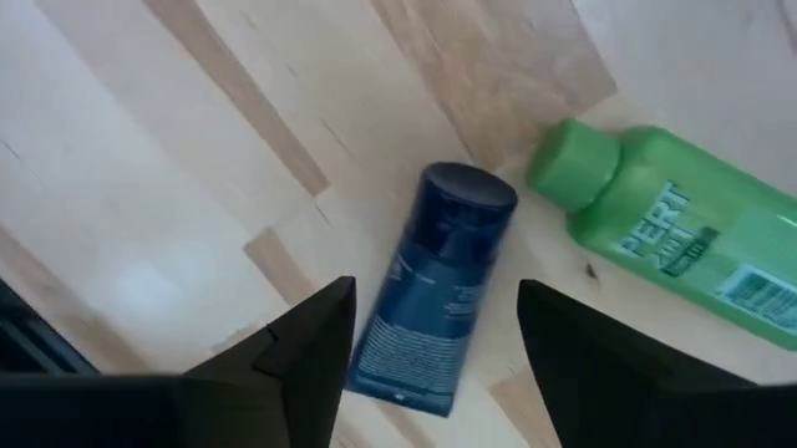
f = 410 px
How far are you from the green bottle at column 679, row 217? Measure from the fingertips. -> 64 mm
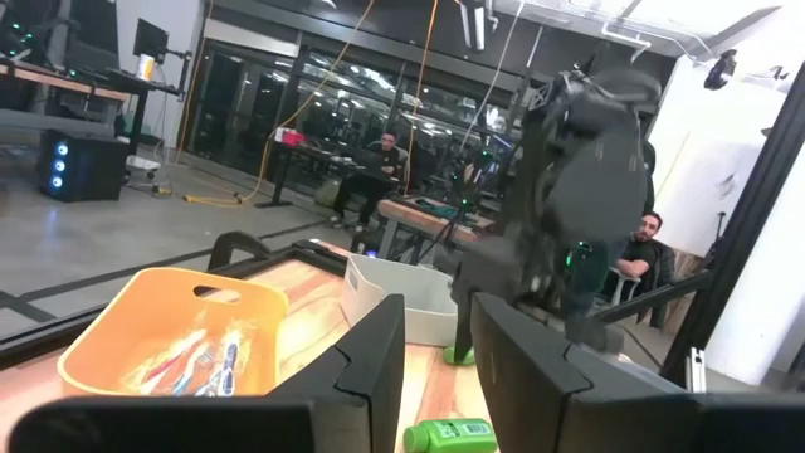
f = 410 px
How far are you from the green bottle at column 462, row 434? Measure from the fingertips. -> 349 mm
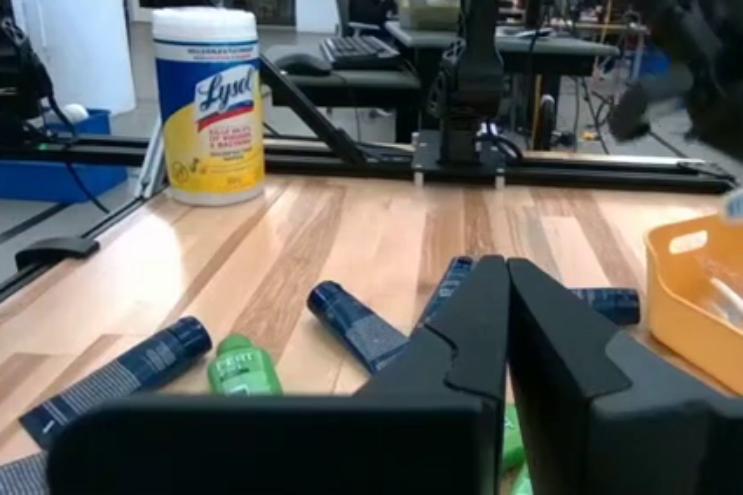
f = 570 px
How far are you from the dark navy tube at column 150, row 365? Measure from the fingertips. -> 327 mm
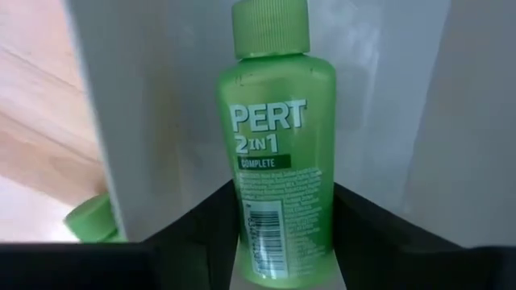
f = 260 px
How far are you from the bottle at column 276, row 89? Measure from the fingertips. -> 50 mm
